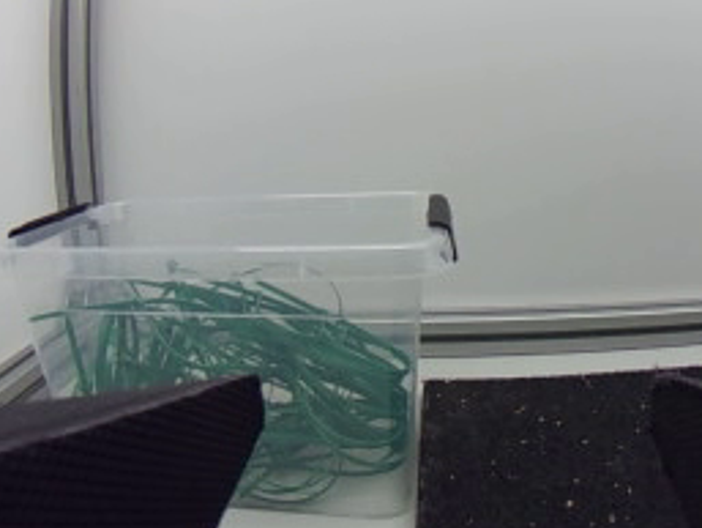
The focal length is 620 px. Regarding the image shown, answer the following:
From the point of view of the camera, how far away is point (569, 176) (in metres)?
0.592

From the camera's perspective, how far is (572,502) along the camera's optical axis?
338mm

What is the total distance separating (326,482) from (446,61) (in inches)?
16.19

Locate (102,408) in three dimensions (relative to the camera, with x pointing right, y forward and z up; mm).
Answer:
(-32, 72, -18)

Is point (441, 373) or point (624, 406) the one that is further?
point (441, 373)

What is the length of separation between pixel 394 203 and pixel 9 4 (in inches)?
16.83

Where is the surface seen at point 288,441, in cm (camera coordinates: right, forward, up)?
(-3.9, 35.3, -10.4)

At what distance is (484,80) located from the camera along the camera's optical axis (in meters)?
0.580

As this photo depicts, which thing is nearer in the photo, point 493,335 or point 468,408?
point 468,408

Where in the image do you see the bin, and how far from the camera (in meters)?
(249, 337), 0.331 meters

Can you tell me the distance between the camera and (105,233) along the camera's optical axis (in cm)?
47.9

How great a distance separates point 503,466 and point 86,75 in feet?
1.792

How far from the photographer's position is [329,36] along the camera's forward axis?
23.23 inches

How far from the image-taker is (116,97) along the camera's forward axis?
63.8 cm

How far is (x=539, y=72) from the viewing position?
0.569 metres

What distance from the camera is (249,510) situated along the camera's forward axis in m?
0.377

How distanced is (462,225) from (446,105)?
12.3cm

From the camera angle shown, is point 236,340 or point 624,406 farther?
point 624,406
